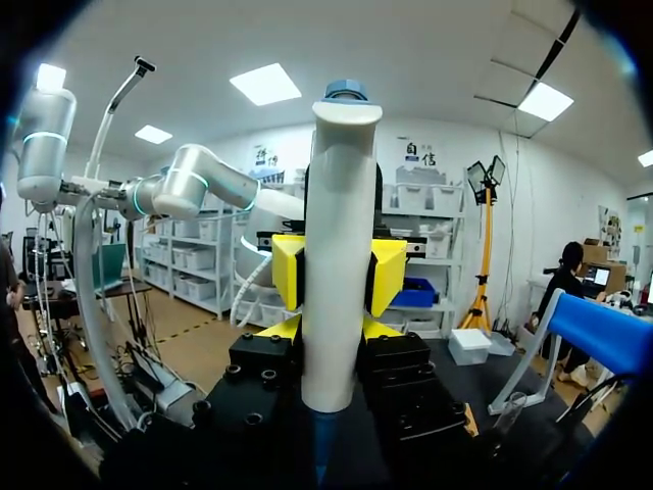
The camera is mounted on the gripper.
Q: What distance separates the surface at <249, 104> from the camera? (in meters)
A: 2.15 meters
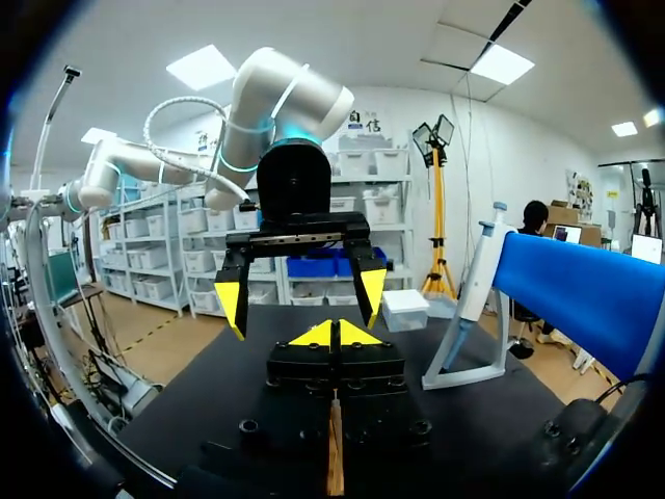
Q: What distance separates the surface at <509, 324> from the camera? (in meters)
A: 1.52 meters
